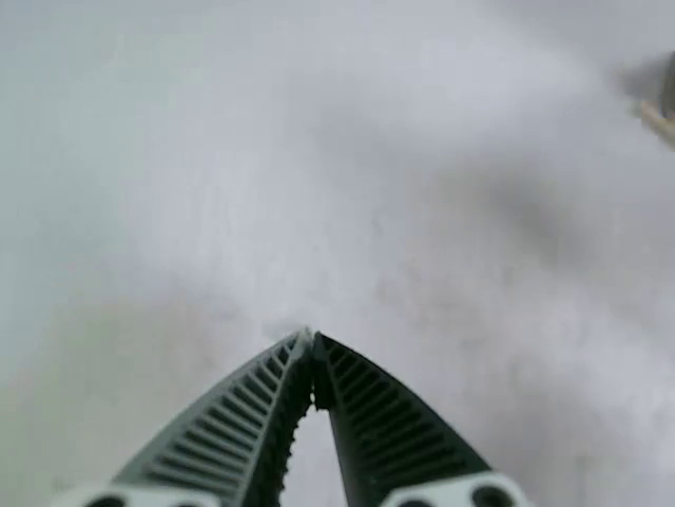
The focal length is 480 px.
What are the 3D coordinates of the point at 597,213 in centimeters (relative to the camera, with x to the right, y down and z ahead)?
(12.0, -1.5, 21.4)

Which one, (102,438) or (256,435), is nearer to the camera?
(256,435)

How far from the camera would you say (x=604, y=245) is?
21.0cm

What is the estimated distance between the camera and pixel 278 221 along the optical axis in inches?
8.54

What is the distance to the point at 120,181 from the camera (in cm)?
22.5

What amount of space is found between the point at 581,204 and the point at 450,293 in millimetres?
73

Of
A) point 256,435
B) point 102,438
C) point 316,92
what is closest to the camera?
point 256,435

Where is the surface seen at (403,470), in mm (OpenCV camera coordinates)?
(13, 38, 83)

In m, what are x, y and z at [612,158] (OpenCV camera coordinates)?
(0.131, -0.041, 0.221)

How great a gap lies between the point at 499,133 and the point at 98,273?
0.194 meters

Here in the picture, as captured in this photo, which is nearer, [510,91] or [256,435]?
[256,435]

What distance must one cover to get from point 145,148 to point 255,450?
182 millimetres

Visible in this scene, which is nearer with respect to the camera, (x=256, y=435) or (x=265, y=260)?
(x=256, y=435)

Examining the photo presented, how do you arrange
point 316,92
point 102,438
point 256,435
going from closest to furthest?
1. point 256,435
2. point 102,438
3. point 316,92

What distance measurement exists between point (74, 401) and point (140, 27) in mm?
187

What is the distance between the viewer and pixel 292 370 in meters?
0.111

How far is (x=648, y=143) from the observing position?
0.223 metres

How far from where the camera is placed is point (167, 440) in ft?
0.288

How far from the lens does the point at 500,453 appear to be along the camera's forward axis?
0.187m

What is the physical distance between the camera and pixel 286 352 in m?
0.118

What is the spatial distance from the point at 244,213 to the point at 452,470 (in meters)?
0.158

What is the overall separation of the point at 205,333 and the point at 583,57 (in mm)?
224

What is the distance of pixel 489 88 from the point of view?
0.235m
